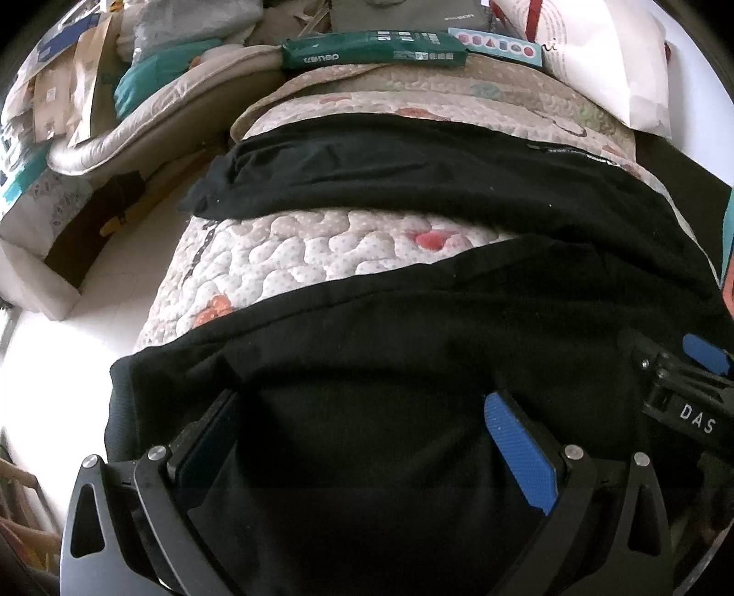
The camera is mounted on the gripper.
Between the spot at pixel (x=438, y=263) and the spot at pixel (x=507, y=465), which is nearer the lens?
The nearer to the camera, of the spot at pixel (x=507, y=465) and the spot at pixel (x=438, y=263), is the spot at pixel (x=507, y=465).
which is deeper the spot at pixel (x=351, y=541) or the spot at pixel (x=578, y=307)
Comparing the spot at pixel (x=351, y=541) with the spot at pixel (x=578, y=307), the object at greater depth is the spot at pixel (x=578, y=307).
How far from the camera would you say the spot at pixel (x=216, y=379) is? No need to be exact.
The spot at pixel (x=216, y=379) is at a depth of 11 cm.
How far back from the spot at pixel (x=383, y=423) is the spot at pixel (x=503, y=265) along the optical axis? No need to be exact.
The depth of the spot at pixel (x=503, y=265) exceeds that of the spot at pixel (x=383, y=423) by 3 cm.
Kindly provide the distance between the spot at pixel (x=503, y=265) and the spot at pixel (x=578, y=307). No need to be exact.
Going straight from the spot at pixel (x=503, y=265) to the spot at pixel (x=578, y=307) covers 5 cm.
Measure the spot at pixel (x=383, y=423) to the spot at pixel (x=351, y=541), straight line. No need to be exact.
Taking depth into account, the spot at pixel (x=383, y=423) and the spot at pixel (x=351, y=541) are 5 cm apart.
